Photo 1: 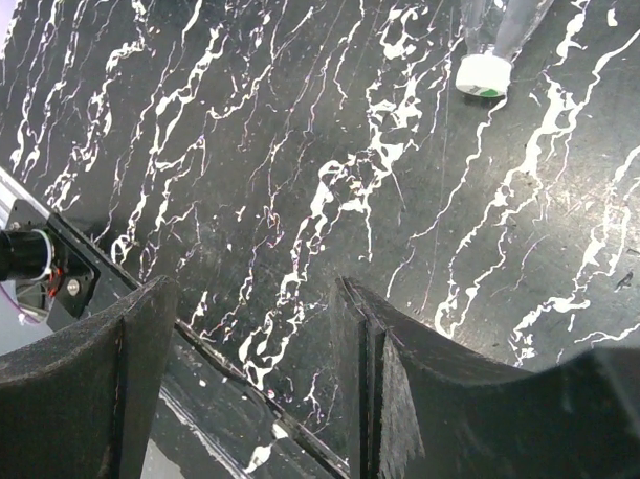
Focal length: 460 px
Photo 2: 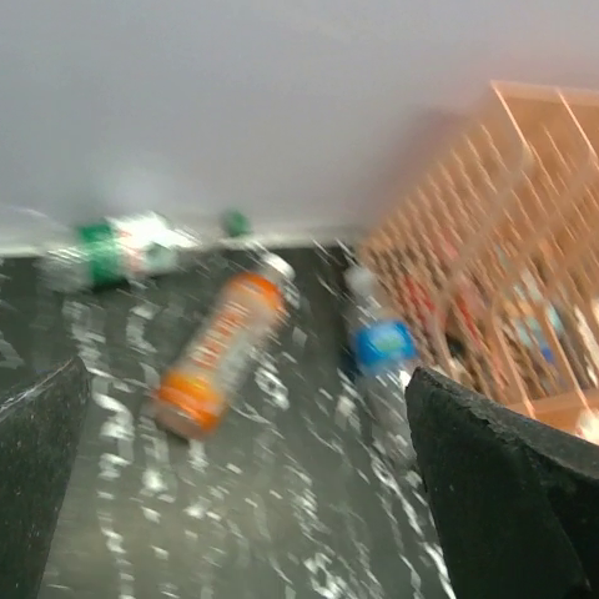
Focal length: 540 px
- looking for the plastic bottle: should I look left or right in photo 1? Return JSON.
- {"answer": "right"}
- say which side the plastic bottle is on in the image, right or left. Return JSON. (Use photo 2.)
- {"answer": "left"}
